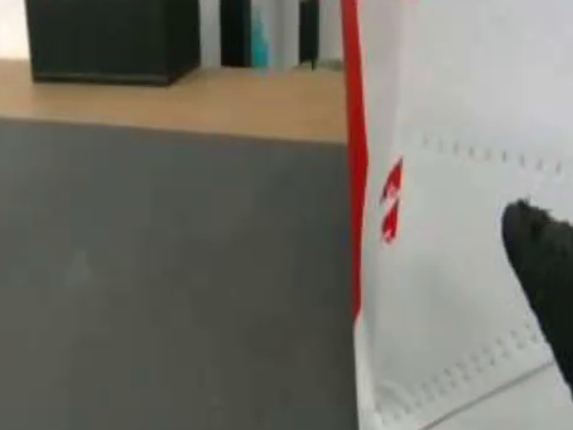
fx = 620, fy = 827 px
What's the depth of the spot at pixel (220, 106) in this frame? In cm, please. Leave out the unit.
67.3
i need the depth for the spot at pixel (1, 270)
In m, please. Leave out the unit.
0.373
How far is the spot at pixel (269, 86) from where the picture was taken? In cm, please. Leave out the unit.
74.6
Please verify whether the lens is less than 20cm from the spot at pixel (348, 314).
No
